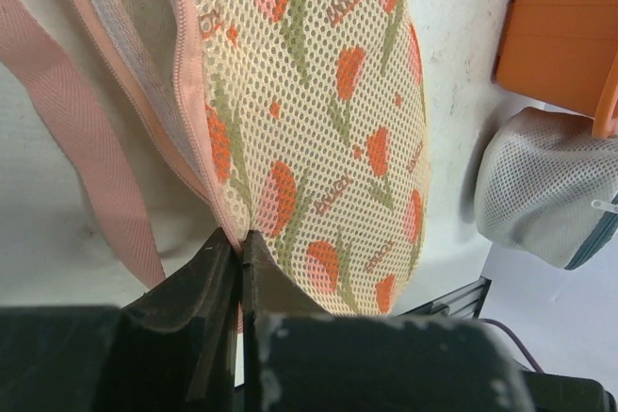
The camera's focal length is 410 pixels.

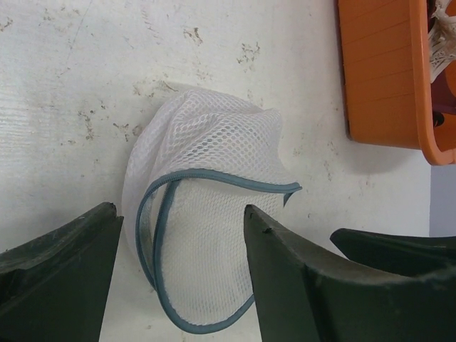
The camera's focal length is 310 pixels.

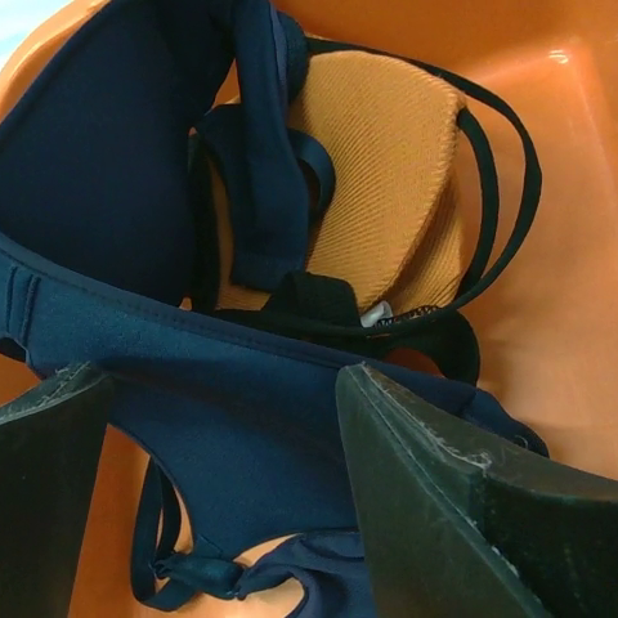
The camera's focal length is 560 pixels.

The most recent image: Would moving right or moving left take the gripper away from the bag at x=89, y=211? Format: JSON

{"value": "right"}

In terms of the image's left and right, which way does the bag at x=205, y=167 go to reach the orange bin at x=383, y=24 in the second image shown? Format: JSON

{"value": "right"}

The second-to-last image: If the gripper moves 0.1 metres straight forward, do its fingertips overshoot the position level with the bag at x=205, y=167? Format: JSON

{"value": true}

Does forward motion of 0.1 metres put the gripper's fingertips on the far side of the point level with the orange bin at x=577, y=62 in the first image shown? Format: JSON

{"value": false}

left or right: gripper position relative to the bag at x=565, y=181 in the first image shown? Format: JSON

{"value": "left"}

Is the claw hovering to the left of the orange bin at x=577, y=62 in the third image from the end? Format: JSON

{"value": true}

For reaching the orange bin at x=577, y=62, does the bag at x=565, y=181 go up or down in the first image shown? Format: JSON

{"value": "up"}

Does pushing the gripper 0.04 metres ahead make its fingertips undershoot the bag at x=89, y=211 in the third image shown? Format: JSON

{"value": true}

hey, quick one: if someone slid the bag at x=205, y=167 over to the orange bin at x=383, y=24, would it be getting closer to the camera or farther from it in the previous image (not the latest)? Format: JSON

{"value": "farther"}

